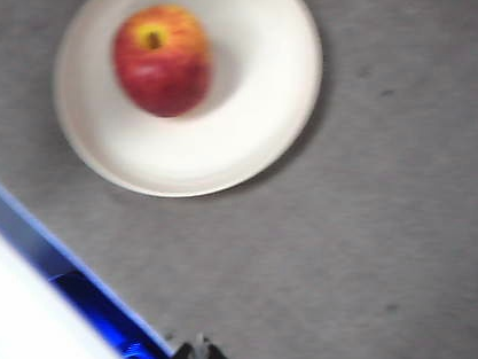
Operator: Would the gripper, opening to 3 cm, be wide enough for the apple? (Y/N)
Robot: N
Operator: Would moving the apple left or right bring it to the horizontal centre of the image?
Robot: right
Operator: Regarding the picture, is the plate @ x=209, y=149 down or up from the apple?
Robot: down
